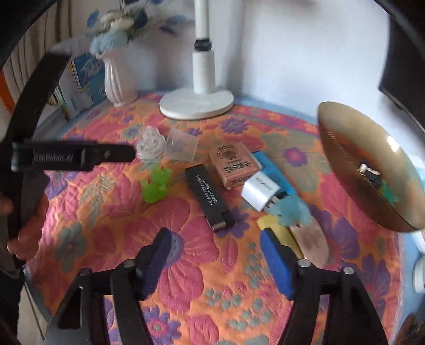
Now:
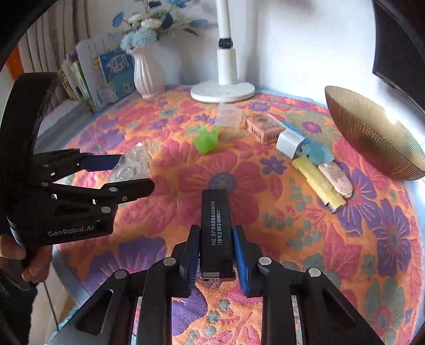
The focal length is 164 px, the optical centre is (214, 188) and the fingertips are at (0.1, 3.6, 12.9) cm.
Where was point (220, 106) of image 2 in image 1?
[175, 135]
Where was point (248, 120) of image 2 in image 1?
[211, 155]
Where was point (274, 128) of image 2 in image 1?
[242, 168]
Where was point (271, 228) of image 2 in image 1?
[214, 308]
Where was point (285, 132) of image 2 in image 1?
[253, 179]
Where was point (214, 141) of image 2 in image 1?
[163, 189]
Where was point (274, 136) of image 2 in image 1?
[240, 179]
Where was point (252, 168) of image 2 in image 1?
[205, 228]
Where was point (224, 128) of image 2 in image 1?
[184, 162]
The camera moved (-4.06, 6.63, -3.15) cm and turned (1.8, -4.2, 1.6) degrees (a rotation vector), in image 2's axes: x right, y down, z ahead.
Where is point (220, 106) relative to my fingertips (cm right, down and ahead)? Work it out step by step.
Same point in image 1: (175, 135)
Lens distortion: too large to triangulate
Depth ≈ 22.8 cm
Right of the camera ≈ 1.0 cm
Down from the camera ≈ -12.4 cm
From the fingertips = (right, down, depth) - fingertips = (1.0, -12.4, 22.8) - (0.1, 3.6, 12.9) = (0.9, -16.0, 9.9) cm
Between the fingers? no
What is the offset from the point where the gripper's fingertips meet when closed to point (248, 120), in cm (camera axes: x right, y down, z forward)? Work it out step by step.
Same point in image 1: (211, 155)
Lens distortion: too large to triangulate
Depth ≈ 22.3 cm
Right of the camera ≈ 5.0 cm
Down from the camera ≈ -10.0 cm
From the fingertips = (right, down, depth) - fingertips = (5.0, -10.0, 22.3) - (0.1, 3.6, 12.9) = (4.9, -13.6, 9.4) cm
Between the fingers? no
